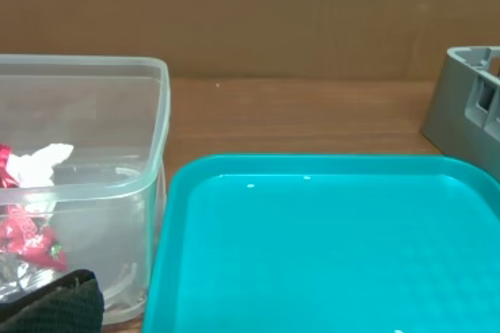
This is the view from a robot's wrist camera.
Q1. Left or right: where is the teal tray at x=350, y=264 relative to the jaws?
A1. right

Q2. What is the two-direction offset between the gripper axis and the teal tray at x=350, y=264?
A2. right: 2.7 centimeters and down: 15.5 centimeters

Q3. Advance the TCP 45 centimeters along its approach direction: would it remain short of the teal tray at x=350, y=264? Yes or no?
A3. no

